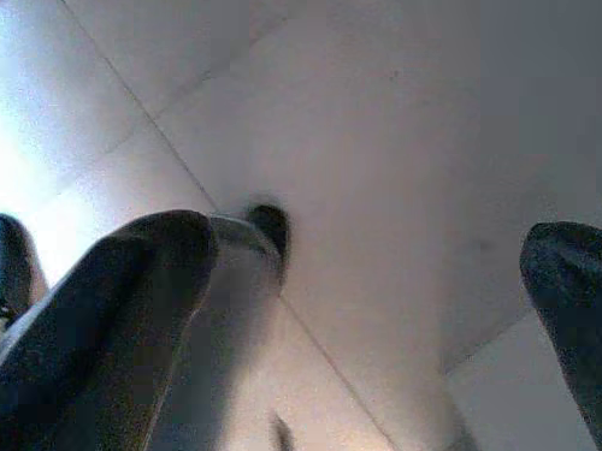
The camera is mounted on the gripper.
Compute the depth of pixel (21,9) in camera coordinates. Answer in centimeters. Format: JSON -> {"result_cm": 60.4}
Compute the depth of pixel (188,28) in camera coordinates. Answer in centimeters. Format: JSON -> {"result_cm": 59.8}
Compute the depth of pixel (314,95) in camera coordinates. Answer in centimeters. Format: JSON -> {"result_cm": 59.0}
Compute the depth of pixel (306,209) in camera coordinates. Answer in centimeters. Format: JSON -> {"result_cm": 61.3}
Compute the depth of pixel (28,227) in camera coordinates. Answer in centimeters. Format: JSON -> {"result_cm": 63.8}
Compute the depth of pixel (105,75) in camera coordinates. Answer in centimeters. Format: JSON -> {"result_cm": 61.0}
